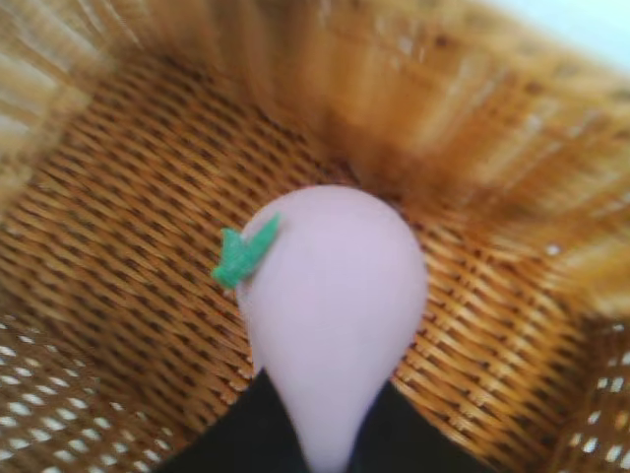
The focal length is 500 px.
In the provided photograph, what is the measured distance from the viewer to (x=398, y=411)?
8.1 centimetres

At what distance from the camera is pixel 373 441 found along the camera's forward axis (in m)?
0.071

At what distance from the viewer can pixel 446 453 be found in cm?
6.9

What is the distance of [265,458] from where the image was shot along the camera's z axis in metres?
0.066

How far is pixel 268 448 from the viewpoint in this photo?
0.069 meters

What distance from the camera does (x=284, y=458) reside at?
0.066 meters

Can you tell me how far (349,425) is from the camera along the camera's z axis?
3.02 inches

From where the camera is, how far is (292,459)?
0.066m

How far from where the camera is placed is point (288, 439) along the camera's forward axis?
72 mm
